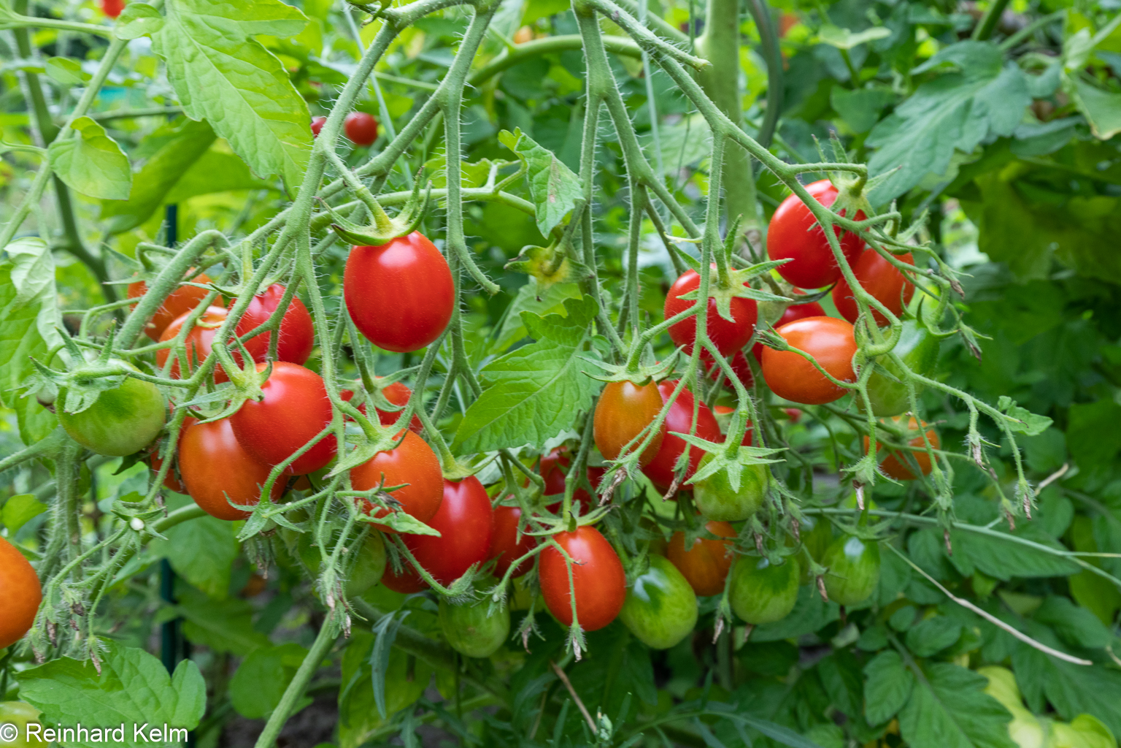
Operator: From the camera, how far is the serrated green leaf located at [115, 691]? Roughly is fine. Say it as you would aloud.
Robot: Thirty-five centimetres
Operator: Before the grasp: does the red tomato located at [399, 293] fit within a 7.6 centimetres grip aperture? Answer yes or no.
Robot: Yes
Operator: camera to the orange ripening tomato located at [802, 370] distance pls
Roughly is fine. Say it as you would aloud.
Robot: Thirty-two centimetres
